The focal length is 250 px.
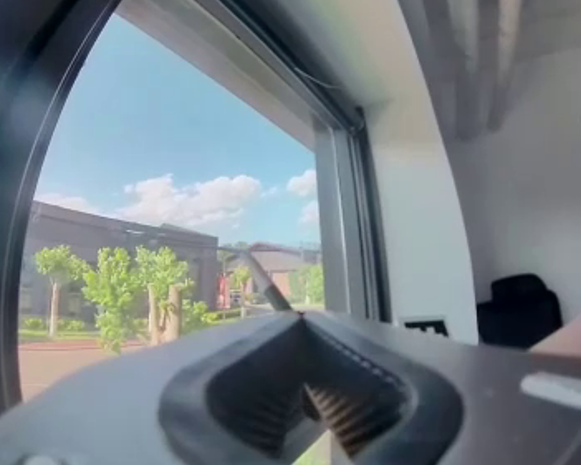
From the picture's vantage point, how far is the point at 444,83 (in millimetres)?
897

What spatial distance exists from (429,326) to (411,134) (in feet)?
2.281

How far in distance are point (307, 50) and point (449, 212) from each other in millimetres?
606

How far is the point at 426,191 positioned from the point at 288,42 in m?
0.577

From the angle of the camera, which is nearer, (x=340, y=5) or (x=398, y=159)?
(x=340, y=5)

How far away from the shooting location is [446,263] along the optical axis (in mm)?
661

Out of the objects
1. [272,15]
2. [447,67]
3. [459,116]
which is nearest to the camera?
[272,15]

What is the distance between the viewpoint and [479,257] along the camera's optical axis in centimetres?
124.2

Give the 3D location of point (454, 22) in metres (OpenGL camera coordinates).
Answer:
(0.583, 0.709, -0.587)

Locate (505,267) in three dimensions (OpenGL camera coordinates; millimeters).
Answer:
(1195, -234, -1157)

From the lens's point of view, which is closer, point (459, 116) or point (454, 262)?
point (454, 262)

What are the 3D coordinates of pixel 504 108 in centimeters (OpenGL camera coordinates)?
(118.7, 63.9, -101.4)

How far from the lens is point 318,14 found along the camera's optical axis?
1.554ft

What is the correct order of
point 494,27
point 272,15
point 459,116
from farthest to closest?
point 459,116
point 494,27
point 272,15

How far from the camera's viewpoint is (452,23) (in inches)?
23.42

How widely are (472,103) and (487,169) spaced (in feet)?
1.448

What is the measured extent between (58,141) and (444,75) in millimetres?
1280

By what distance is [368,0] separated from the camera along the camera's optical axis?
430 mm

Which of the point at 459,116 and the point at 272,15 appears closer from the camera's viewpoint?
the point at 272,15

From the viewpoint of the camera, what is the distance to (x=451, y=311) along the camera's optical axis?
640 millimetres

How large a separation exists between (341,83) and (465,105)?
0.813 m

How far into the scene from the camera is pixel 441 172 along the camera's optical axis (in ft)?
2.237

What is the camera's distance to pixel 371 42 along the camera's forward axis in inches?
21.98
